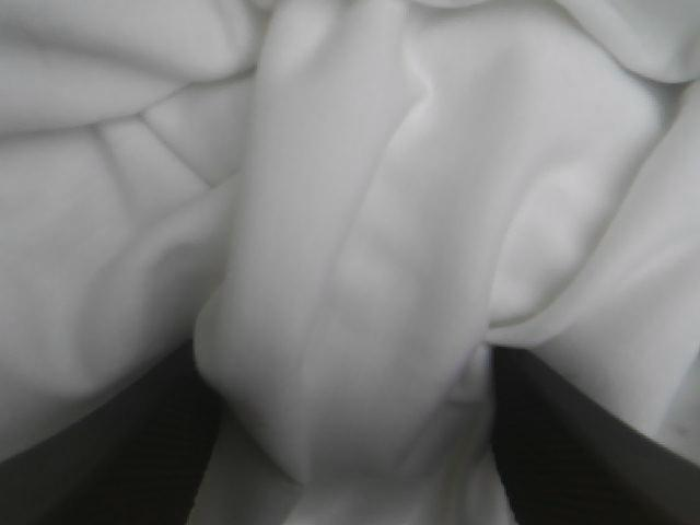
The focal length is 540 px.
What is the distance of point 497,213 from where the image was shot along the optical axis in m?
0.103

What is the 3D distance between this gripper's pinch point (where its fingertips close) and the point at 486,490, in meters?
0.036

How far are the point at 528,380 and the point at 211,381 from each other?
0.063 meters

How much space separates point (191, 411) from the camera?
0.337 feet

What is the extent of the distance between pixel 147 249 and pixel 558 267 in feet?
0.280

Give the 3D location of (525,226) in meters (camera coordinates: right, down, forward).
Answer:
(0.035, -0.002, 0.107)

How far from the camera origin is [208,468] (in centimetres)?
11.8

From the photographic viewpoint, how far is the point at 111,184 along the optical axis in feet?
0.386

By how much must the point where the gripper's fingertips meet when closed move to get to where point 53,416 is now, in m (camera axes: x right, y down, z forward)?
(-0.069, 0.009, 0.002)

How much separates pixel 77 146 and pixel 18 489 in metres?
0.074

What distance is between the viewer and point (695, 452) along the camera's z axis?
119mm

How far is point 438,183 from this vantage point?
10.7 cm

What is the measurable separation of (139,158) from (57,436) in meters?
0.059

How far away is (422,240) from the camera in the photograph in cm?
10.8

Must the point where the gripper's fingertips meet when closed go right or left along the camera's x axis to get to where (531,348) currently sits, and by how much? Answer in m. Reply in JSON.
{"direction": "right", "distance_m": 0.035}

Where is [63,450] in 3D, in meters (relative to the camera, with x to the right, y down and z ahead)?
(-0.039, 0.029, 0.075)

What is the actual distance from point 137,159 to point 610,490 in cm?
10.5

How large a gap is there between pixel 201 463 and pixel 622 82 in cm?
11.1

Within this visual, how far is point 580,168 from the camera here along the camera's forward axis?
0.107 meters

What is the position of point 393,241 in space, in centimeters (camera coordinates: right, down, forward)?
(0.9, 0.1, 10.9)

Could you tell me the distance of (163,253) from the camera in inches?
4.61
